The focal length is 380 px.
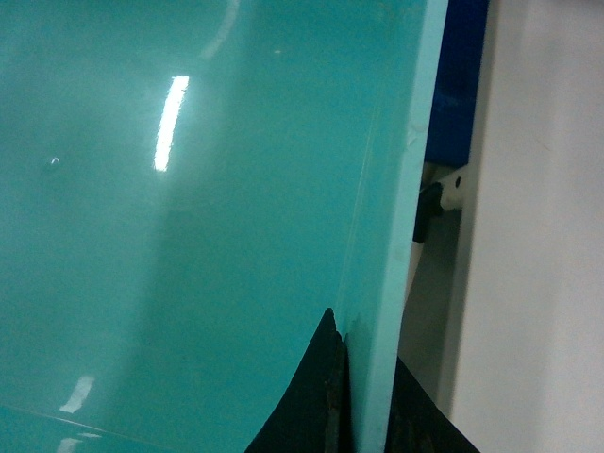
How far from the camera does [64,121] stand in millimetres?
185

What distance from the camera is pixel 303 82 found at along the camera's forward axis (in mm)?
177

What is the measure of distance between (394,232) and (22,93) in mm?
208

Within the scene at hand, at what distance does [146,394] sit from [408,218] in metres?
0.144

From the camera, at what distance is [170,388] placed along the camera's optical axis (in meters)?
0.160

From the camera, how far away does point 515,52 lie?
10.47 inches

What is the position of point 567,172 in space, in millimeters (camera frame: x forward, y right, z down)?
(246, 172, -39)

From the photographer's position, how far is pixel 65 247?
0.572 ft

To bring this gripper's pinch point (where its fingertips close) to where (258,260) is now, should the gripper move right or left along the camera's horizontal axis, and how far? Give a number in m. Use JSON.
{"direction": "left", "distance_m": 0.030}

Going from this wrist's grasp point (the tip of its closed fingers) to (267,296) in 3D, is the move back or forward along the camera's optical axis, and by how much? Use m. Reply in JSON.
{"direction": "forward", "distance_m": 0.063}

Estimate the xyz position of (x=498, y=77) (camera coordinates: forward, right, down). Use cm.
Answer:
(26.3, 13.5, -10.8)

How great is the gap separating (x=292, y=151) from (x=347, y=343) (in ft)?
0.361

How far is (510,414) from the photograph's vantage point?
21.4cm

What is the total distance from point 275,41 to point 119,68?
0.079 meters

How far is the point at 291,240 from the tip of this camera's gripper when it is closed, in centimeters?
7.0

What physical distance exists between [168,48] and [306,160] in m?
0.090

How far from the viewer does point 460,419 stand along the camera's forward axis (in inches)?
8.32

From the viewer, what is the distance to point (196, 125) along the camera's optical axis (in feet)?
0.587

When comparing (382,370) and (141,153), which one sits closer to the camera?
(382,370)

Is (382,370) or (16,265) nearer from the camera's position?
(382,370)

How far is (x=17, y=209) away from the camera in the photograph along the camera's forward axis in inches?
6.98

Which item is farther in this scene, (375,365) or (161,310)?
(161,310)

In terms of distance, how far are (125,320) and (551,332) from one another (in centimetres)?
23.6

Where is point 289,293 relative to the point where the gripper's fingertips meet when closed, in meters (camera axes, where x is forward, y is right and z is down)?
(0.062, -0.017, 0.004)

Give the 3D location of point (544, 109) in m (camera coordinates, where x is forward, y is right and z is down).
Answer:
(0.256, 0.162, -0.083)
